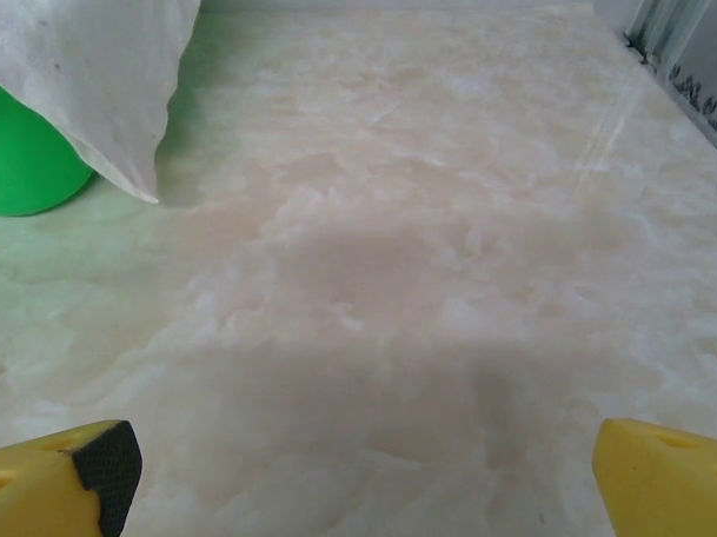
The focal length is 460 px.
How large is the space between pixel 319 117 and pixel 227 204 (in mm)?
94

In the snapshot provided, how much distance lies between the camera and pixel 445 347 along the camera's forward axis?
0.195 meters

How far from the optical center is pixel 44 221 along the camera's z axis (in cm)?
23.9

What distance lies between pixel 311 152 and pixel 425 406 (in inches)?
6.56

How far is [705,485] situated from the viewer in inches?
2.53

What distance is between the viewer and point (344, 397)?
180 millimetres

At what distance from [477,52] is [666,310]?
0.247 m

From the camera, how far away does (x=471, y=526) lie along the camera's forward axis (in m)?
0.152

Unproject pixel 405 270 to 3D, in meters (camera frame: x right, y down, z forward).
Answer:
(0.022, 0.001, 0.221)

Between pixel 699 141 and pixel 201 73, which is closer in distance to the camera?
pixel 699 141

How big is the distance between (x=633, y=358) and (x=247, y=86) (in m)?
0.286

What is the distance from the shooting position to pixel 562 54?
0.359 meters

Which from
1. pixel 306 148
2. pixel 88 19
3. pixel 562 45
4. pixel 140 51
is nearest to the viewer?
pixel 88 19

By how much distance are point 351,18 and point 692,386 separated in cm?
36.4

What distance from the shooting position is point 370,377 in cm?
18.6

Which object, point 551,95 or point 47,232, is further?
point 551,95

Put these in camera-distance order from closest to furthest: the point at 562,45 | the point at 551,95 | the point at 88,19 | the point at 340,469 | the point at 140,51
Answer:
the point at 340,469, the point at 88,19, the point at 140,51, the point at 551,95, the point at 562,45

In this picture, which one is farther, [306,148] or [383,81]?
[383,81]

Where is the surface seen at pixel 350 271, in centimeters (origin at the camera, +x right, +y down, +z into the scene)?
(-0.4, 0.1, 22.1)

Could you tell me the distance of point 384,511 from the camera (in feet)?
0.508

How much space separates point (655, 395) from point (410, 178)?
15.8 cm

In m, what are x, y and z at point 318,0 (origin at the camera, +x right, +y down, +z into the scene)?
(-0.035, -0.232, 0.399)

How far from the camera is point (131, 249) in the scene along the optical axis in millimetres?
228
